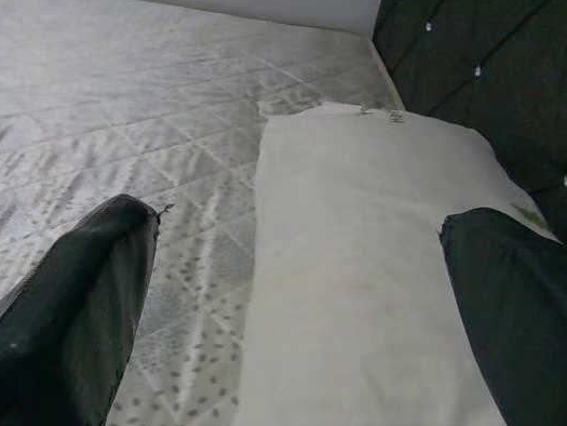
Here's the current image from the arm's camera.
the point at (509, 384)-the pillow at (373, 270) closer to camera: point at (509, 384)
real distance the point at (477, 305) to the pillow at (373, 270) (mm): 263
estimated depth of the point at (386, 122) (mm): 586
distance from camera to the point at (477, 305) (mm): 92
